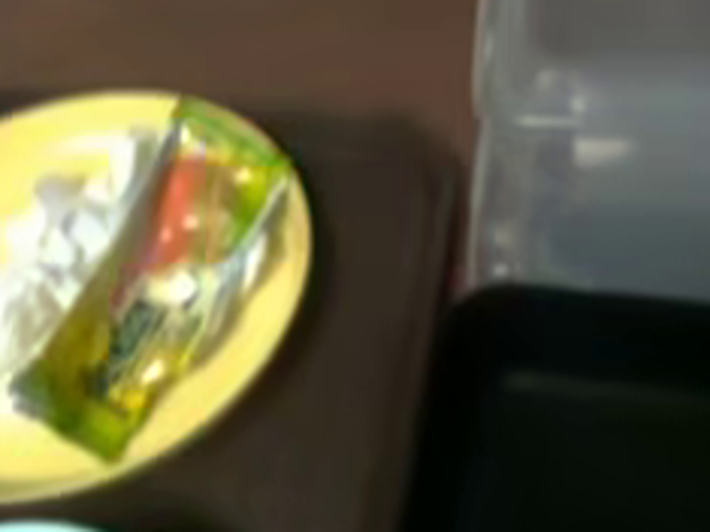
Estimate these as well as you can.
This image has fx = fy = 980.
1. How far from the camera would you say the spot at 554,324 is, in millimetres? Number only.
320
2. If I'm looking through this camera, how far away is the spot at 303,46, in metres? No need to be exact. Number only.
0.46
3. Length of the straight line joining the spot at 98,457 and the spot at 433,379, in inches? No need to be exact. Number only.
4
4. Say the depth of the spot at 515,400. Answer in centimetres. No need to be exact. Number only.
33
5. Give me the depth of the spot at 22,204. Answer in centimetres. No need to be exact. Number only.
41
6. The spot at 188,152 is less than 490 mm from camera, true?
Yes.
